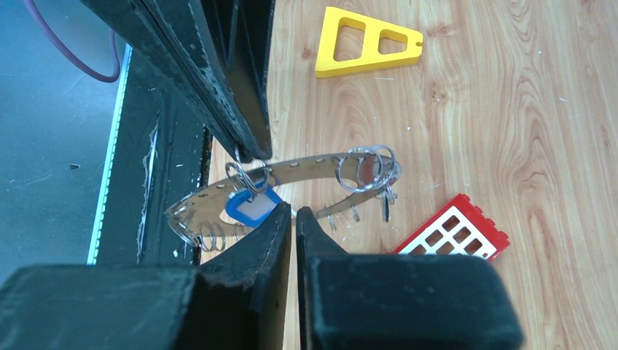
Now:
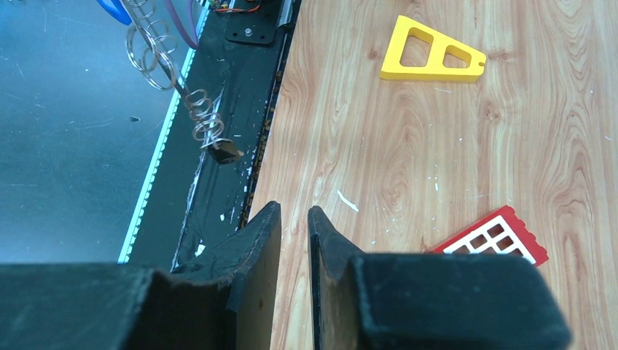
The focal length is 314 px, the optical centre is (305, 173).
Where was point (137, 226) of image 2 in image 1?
hidden
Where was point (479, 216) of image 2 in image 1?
[437, 207]
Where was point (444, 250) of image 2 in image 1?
[401, 252]
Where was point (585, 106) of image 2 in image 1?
[535, 68]
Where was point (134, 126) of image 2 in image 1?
[75, 174]
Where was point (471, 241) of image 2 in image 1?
[427, 239]
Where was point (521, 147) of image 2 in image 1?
[473, 125]
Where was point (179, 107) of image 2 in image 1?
[117, 146]
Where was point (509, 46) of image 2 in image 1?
[447, 18]
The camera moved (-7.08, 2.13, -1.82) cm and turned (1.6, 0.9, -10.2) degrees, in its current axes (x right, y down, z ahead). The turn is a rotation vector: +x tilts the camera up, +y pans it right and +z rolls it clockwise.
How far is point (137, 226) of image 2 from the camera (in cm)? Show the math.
Match in image 1: hidden, so can't triangulate
Estimated depth ≈ 36.9 cm
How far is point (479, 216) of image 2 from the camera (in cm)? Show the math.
Match in image 1: (437, 207)
Lens distortion: small
Corrected for the turn = (437, 207) rotated by (-1.6, -0.9, 10.2) degrees = (423, 238)
Disparity in x = 423 − 479 = -56 px
Pixels from centre = 423 − 305 = 118 px
Depth = (focal length × move right − pixels from centre × move ahead) ÷ disparity = (314 × (-7.08) − 118 × (-1.82)) ÷ (-56) = (-2223.12 − (-214.76)) ÷ (-56) = -2008.36 ÷ (-56) = 35.9 cm
